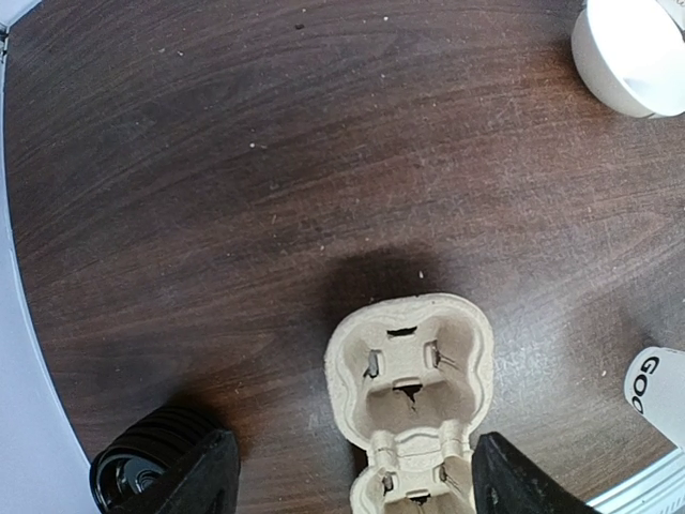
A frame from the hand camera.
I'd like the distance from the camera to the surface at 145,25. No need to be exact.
23 centimetres
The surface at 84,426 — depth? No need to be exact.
27 centimetres
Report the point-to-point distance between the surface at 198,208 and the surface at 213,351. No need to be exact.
11 centimetres
